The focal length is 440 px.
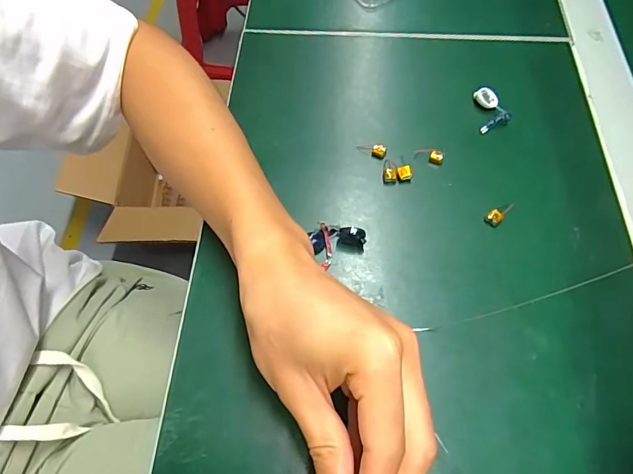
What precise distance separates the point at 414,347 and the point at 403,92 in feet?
0.813

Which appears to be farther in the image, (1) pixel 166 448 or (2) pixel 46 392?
(2) pixel 46 392

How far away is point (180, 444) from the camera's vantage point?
247 millimetres

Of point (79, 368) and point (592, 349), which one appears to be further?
point (79, 368)

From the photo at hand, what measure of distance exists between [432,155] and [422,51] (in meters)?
0.122

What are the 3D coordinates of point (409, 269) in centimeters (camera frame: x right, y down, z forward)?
(6.2, 2.2, 30.3)

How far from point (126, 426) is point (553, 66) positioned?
506mm

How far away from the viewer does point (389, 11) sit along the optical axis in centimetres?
43.6

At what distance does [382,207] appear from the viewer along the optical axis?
0.327m

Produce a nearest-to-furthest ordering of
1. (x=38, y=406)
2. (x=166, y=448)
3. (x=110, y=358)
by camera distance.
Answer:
(x=166, y=448) < (x=38, y=406) < (x=110, y=358)

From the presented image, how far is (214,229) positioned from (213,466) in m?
0.140

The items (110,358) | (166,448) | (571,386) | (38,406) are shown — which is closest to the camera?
(166,448)

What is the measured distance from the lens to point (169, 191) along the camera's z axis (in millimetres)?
1172

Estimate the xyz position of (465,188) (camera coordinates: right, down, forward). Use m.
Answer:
(0.110, -0.036, 0.337)

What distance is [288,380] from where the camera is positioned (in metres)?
0.213

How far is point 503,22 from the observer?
1.363 feet

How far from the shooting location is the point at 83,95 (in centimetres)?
29.7

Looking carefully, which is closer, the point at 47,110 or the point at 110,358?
the point at 47,110

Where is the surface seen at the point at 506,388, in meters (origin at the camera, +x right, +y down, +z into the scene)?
(0.111, 0.089, 0.268)

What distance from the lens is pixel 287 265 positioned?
0.775ft

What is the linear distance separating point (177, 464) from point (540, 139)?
34.5 centimetres

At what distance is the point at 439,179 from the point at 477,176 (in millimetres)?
28

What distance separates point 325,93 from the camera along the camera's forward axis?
380 mm
